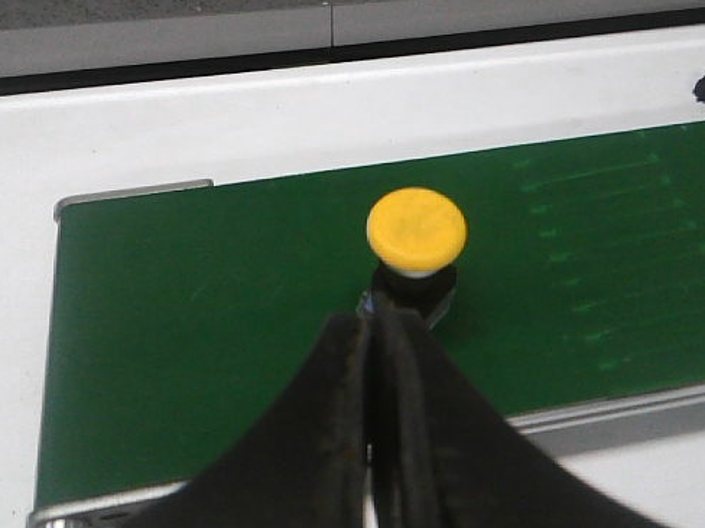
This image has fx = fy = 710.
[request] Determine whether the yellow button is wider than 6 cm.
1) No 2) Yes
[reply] 1
